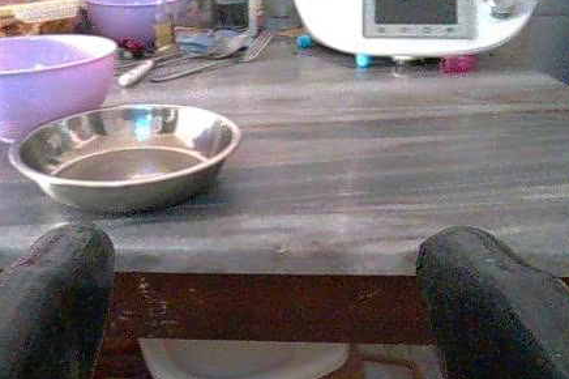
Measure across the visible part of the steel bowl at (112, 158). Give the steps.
Actual size ~ 12.6 cm
Edges: (9, 158), (225, 158)
Size in pixels = 225 - 9 = 216 px
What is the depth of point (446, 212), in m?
0.30
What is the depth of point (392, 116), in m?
0.46
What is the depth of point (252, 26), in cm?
79.3
